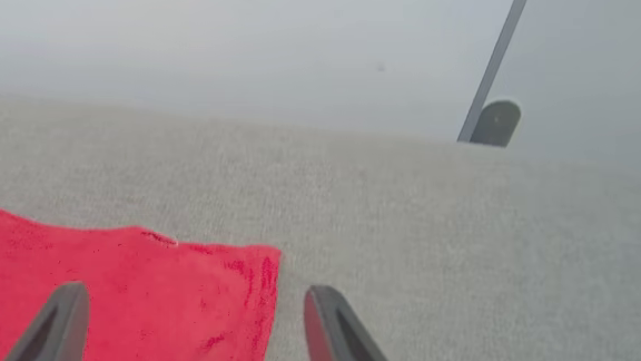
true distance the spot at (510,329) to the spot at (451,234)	7.0 cm
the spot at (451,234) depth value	36.7 cm
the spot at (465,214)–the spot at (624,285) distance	9.5 cm
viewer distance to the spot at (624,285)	36.4 cm
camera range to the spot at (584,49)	66.4 cm
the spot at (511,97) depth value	70.3 cm
